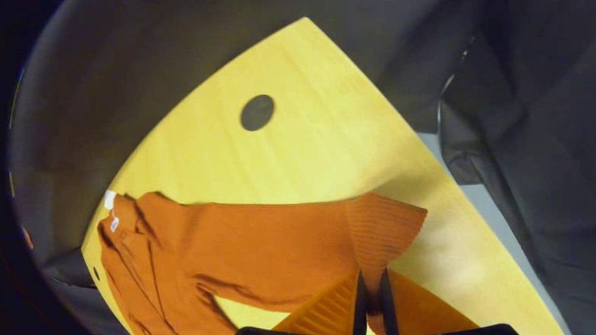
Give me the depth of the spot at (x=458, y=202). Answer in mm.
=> ~196 mm
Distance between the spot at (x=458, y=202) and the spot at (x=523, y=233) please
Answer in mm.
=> ~752 mm
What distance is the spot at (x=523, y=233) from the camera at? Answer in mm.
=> ~565 mm
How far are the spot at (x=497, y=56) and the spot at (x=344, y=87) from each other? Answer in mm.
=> ~413 mm
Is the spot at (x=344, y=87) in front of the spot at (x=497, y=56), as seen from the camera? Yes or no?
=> yes
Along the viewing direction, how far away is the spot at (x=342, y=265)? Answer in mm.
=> ~230 mm
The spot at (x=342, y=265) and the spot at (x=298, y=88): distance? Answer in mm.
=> ~246 mm
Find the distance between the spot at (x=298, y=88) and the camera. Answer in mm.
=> ~311 mm
